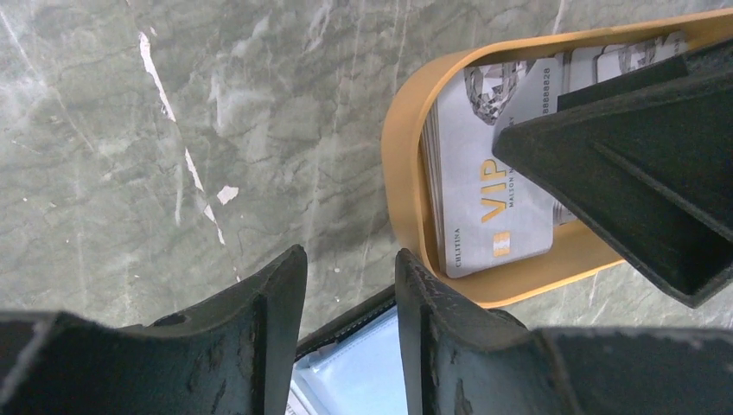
The camera sees the spot at <400, 206> at a depth of 5.9 inches.
A string stretched from the spot at <201, 139> to the spot at <64, 226> would measure 2.4 inches.
The depth of the spot at <64, 226> is 5.5 inches.
